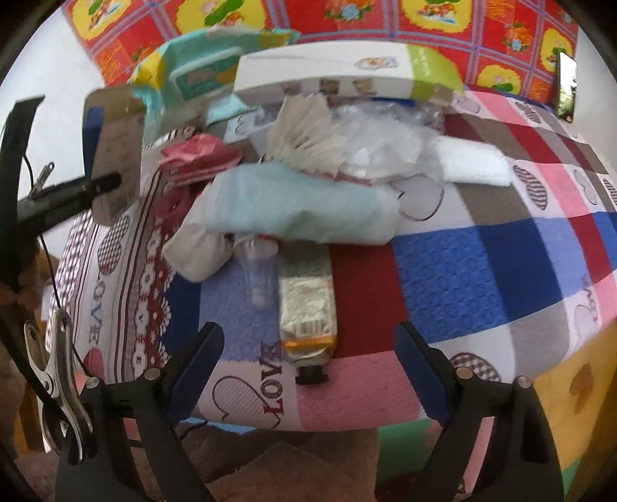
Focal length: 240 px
Seen from the camera, the surface at column 181, row 297 lies at a depth of 18 cm.
Comparing the surface at column 382, row 155 with the surface at column 464, row 362, the nearer to the camera is the surface at column 464, row 362.
The surface at column 214, row 133 appears at a camera distance of 27 cm.
The picture puts the surface at column 449, row 276 at a depth of 14 cm.
The depth at the surface at column 378, row 288 is 15 cm.
The estimated depth of the surface at column 391, row 145 from the camera is 16 cm.
The 3D distance between the surface at column 181, row 297 and the surface at column 382, row 155 comes to 20 cm.
